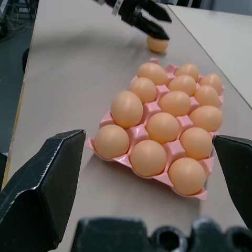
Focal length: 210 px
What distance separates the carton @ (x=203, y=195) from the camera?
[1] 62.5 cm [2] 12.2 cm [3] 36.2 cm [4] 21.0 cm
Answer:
4
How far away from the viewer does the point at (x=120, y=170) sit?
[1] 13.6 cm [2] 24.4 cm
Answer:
2
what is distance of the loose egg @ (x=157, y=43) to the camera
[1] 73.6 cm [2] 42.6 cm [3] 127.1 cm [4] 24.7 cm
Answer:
2
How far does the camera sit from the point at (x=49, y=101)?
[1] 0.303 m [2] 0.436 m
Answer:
1
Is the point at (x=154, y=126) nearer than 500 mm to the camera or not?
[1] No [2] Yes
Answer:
2
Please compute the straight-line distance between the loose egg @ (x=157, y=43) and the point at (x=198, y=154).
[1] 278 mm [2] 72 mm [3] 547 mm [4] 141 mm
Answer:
1
